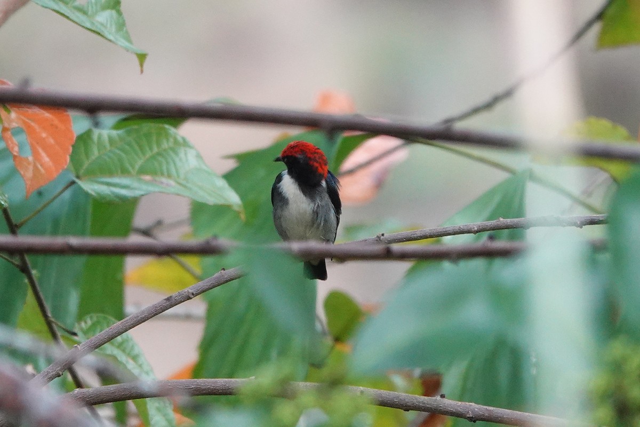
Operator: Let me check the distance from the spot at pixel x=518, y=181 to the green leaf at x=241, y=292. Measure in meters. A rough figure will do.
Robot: 0.18 m
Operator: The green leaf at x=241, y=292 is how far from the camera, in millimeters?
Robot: 571 mm
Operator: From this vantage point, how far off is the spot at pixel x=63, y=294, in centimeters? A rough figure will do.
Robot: 53 cm
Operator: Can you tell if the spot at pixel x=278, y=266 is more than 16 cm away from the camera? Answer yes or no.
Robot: yes
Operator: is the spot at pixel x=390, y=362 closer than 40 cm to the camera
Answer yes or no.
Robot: yes
